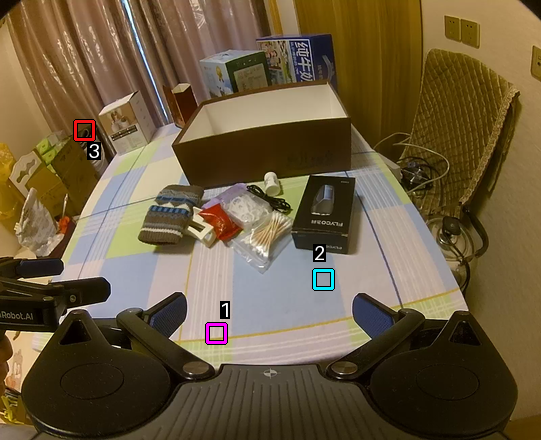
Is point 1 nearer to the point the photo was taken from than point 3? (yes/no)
Yes.
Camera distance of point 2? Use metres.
0.332
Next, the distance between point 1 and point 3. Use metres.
1.745
